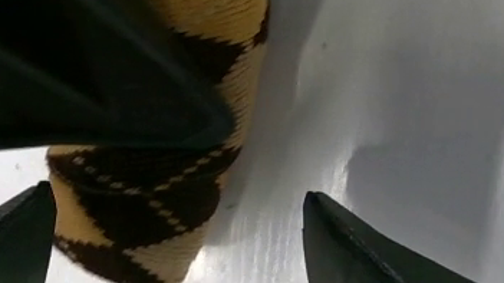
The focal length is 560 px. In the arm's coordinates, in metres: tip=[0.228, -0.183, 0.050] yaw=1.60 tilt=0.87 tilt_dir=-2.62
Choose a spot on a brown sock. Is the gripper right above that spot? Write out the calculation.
Brown sock: pixel (137, 209)
Spot straight below the gripper: (207, 188)
Gap right in the image ≈ -0.015 m
Gap up in the image ≈ -0.005 m
Image right, in the arm's axes = (cos(yaw), sin(yaw)) = (cos(1.60), sin(1.60)) = (-0.029, 1.000)
Image up, in the arm's axes = (-sin(yaw), cos(yaw)) = (-1.000, -0.029)
Move = gap right × image right + gap up × image up = -0.015 × (-0.029, 1.000) + (-0.005) × (-1.000, -0.029) = (0.005, -0.015) m
Goal = tip + move = (0.228, -0.183) + (0.005, -0.015) = (0.233, -0.198) m
Distance to move = √(0.005² + (-0.015)²) = 0.016 m
Lined up (within 0.02 m)? 0.016 < 0.02, so yes
